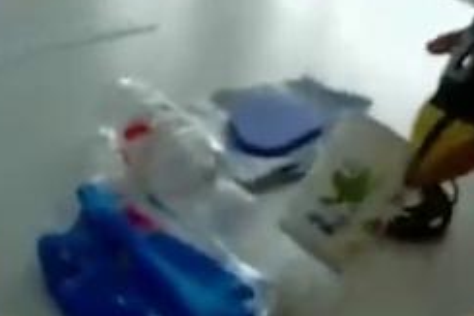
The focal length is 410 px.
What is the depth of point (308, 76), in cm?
48.9
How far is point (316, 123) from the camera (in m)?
0.41
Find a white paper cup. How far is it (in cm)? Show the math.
Pixel: (339, 206)
Edge pixels: (311, 253), (385, 128)
Apparent size = √((385 − 311)² + (253 − 128)²) = 145 px
Actual size ≈ 8.0 cm
Depth = focal length × actual size ÷ apparent size = 410 × 8.0 ÷ 145 = 22.6 cm
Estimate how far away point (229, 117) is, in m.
0.40
